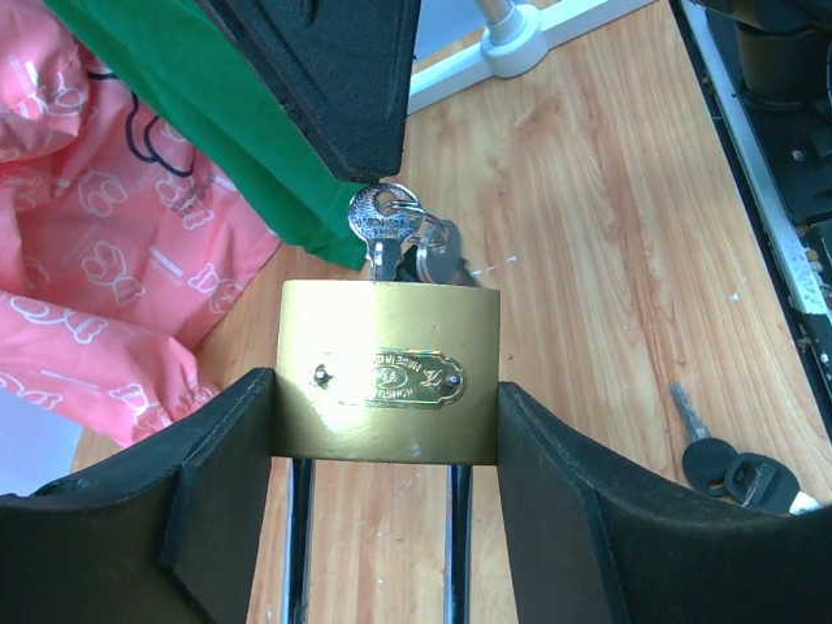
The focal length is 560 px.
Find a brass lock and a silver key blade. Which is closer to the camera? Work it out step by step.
Brass lock: at (389, 343), depth: about 13.7 cm
Silver key blade: at (694, 428), depth: about 29.2 cm
Comparison: 13.7 < 29.2
Closer to the camera: brass lock
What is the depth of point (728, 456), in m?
0.275
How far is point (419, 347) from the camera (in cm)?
13.8
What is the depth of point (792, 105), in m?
0.324
